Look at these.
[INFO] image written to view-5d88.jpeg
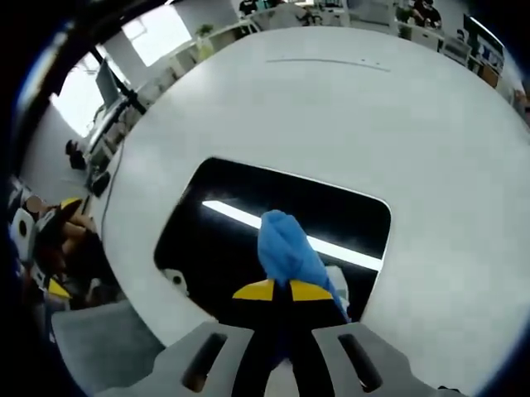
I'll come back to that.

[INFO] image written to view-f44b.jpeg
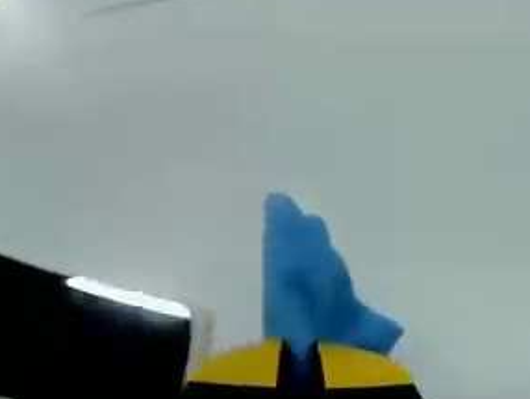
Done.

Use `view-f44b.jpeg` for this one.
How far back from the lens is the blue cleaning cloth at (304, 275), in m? 0.116
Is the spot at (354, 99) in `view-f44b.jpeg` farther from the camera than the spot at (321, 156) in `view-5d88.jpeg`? yes
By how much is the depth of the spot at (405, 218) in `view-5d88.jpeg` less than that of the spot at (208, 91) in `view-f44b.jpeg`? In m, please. 0.179
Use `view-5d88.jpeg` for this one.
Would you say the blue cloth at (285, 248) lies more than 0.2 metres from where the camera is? no
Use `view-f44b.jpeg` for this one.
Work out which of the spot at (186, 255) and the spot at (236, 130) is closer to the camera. spot at (186, 255)
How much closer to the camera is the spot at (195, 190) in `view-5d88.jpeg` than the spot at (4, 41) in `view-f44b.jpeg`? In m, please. 0.297
